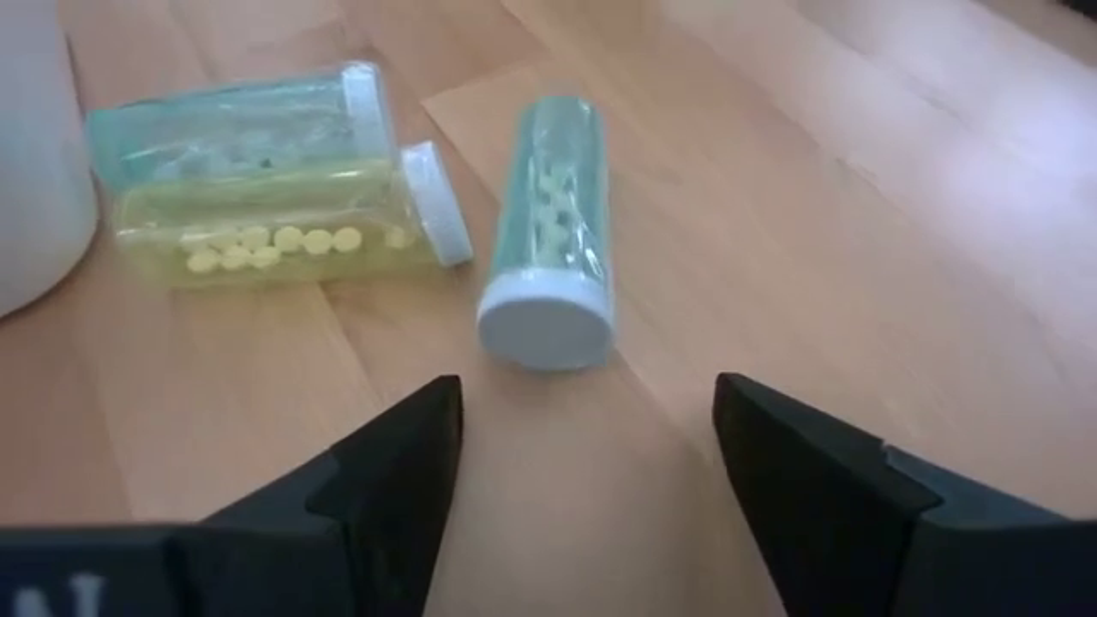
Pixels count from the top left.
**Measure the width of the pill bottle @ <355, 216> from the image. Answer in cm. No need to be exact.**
Somewhere near 2 centimetres.

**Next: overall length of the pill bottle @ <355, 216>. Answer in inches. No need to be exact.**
About 3 inches, I think.

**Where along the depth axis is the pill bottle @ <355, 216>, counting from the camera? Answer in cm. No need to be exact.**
I'd estimate 11 centimetres.

